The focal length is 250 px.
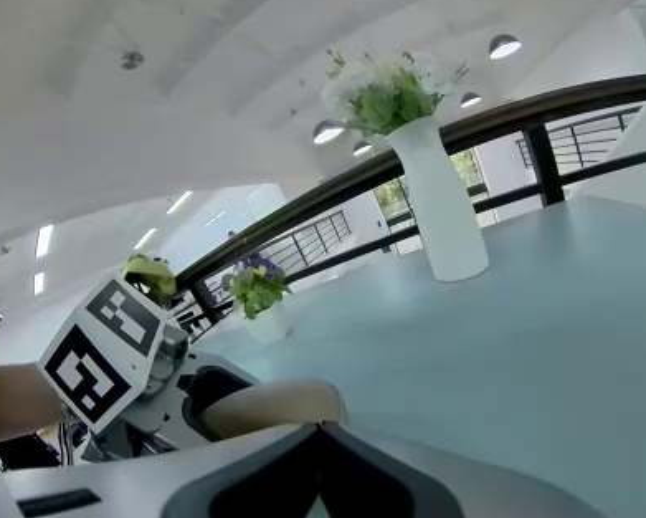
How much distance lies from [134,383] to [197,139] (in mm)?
4235

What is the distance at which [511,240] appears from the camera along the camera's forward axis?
1.318 feet

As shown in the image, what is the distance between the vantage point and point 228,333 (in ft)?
2.15

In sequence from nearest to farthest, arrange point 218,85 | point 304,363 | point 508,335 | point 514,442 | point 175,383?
point 514,442, point 175,383, point 508,335, point 304,363, point 218,85

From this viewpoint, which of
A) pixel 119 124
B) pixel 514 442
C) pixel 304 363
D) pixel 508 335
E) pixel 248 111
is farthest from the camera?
pixel 248 111

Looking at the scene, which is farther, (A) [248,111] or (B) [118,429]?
(A) [248,111]

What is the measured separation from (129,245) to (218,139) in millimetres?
2523

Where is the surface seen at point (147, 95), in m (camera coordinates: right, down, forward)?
(-2.263, -2.246, 2.690)

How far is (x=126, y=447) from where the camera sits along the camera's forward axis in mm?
112

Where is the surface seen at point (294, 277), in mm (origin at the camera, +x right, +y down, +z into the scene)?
(-107, 67, 940)

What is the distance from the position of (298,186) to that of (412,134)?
18.804 ft

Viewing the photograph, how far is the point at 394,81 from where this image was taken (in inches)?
10.73

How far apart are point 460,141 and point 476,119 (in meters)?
0.07

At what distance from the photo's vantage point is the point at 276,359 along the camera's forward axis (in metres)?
0.37

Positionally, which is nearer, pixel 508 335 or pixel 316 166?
pixel 508 335

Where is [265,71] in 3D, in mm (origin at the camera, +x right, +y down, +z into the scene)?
(-872, -2914, 3472)

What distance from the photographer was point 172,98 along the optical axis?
10.071 ft

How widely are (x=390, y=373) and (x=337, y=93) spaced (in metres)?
0.34

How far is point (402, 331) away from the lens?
291 mm

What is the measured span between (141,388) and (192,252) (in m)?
5.33

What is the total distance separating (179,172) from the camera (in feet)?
10.66

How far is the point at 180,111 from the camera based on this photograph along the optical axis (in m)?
3.17

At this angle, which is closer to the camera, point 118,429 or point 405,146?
point 118,429
